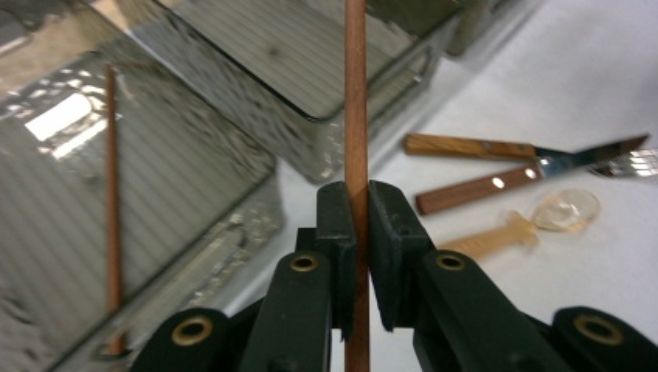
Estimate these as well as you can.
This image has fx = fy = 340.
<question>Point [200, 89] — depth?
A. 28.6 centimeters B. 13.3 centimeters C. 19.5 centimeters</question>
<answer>A.</answer>
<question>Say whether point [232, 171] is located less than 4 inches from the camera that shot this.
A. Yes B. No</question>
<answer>B.</answer>
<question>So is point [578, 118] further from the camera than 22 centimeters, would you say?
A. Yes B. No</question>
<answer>A.</answer>
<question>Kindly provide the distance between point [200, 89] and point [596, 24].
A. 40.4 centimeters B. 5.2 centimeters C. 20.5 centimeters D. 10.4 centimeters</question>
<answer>A.</answer>
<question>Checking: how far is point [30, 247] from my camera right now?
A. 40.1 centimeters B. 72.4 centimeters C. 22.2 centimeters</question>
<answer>C.</answer>
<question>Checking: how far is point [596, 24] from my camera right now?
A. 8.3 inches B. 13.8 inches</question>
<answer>B.</answer>
